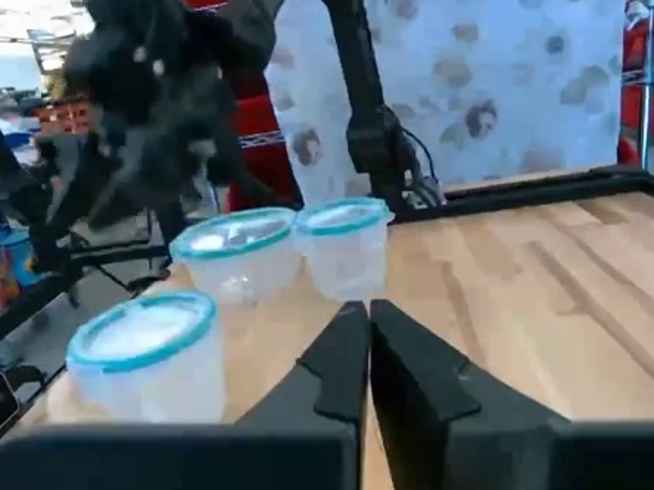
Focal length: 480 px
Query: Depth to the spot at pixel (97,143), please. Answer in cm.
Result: 35.1
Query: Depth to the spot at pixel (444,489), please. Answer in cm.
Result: 5.9
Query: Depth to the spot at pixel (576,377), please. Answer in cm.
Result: 33.4
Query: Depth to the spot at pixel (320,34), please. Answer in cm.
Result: 92.6
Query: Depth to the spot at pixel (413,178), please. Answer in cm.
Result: 74.7
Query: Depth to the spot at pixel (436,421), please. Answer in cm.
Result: 6.1
